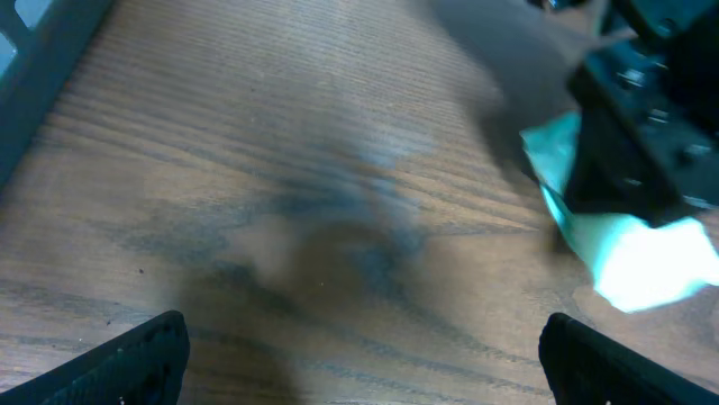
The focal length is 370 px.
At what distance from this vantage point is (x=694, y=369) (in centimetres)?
21.6

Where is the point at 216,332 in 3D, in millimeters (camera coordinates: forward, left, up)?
(163, 65, -58)

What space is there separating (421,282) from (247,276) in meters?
0.09

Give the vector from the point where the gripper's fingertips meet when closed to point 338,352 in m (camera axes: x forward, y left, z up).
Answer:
(0.077, 0.010, -0.037)

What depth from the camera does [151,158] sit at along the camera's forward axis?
0.18 metres

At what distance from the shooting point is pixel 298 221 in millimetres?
187

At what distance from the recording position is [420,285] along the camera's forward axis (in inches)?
7.57

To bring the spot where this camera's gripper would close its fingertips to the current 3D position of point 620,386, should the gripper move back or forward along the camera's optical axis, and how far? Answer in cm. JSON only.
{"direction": "back", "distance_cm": 2.9}

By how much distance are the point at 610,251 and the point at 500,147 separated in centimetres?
9.3

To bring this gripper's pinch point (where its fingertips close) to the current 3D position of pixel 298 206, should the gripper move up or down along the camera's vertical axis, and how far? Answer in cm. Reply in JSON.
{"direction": "up", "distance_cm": 3.2}

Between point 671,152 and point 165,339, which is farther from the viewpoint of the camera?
point 671,152

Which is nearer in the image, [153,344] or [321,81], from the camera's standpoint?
[153,344]

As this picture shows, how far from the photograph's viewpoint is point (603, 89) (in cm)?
12.4

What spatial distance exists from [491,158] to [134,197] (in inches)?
7.86

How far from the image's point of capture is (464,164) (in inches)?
8.76

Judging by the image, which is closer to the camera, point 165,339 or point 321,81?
point 165,339

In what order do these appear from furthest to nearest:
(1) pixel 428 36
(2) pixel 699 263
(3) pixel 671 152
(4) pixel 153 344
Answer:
(1) pixel 428 36 > (2) pixel 699 263 > (3) pixel 671 152 > (4) pixel 153 344

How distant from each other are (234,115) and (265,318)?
0.354 ft

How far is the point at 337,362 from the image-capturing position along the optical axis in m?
0.17

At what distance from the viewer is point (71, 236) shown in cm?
16.1

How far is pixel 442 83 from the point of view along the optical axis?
23.8 centimetres

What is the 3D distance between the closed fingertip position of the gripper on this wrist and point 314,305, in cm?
8.5

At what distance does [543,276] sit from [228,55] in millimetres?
222

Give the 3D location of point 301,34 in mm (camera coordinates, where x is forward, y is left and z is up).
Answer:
(225, 37, 104)

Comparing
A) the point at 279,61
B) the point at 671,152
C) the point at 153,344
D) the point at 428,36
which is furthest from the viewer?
the point at 428,36

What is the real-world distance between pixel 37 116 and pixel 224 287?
0.12 metres

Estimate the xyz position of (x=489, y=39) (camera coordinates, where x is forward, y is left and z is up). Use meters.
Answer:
(0.262, -0.092, 0.118)
